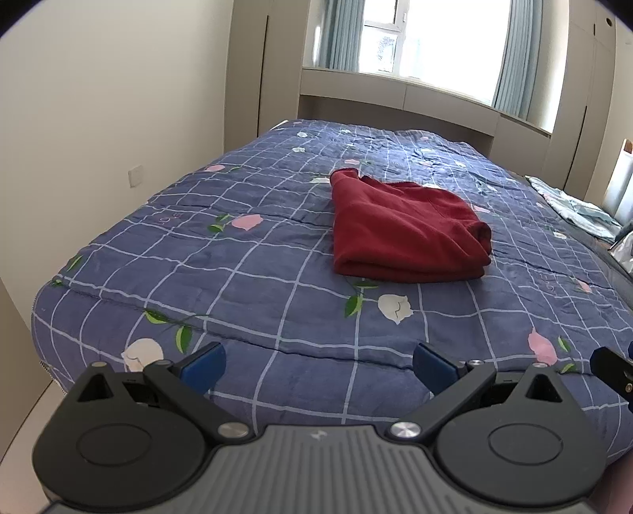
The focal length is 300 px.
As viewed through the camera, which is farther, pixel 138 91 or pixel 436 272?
pixel 138 91

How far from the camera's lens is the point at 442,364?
0.11m

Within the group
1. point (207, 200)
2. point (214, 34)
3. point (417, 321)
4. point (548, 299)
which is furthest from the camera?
point (214, 34)

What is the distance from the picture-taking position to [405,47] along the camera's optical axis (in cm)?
185.2

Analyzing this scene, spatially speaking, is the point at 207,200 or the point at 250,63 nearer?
the point at 207,200

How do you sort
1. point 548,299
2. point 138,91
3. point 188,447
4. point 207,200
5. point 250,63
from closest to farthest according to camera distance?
1. point 188,447
2. point 548,299
3. point 207,200
4. point 138,91
5. point 250,63

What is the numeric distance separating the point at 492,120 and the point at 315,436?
2.20 m

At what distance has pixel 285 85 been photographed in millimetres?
1689

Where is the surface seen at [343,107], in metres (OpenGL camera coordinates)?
(0.172, 1.221, -1.896)

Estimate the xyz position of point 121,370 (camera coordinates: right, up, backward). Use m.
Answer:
(-0.177, -0.086, -0.207)

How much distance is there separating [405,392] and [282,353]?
106mm

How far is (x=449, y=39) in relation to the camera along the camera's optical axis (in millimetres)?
1693

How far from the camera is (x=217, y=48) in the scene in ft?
4.69

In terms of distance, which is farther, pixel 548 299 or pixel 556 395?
pixel 548 299

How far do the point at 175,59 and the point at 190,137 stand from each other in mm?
527

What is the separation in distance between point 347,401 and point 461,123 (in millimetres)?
2042

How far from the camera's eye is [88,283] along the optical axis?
26.3cm

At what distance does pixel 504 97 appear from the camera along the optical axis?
1.75 m

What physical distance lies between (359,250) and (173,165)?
5.126ft

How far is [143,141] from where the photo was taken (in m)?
1.15

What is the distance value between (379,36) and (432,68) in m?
0.53

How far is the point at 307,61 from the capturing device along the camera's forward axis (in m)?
1.68

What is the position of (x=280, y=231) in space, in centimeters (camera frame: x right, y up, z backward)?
(-5.3, 5.7, -39.3)
